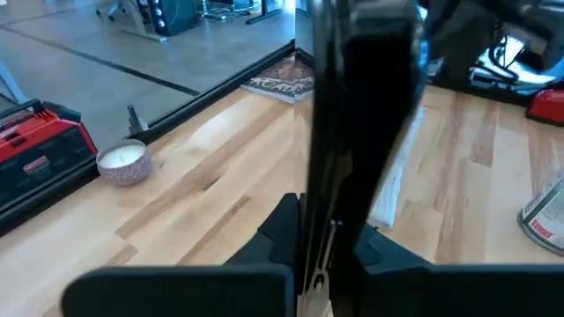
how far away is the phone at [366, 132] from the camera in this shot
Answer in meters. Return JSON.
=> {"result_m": 0.048}
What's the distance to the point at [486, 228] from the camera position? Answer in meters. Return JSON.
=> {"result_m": 0.319}
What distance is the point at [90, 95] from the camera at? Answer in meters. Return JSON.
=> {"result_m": 2.283}
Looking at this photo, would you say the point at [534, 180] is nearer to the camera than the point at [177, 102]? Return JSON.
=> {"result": true}
